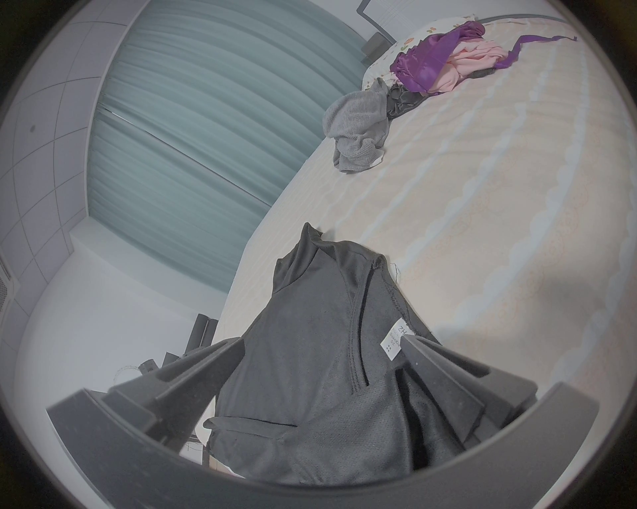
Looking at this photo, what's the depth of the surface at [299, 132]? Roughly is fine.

Around 123 cm.

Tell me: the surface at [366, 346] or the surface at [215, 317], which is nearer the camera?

The surface at [366, 346].

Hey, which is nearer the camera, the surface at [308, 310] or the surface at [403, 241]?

The surface at [403, 241].

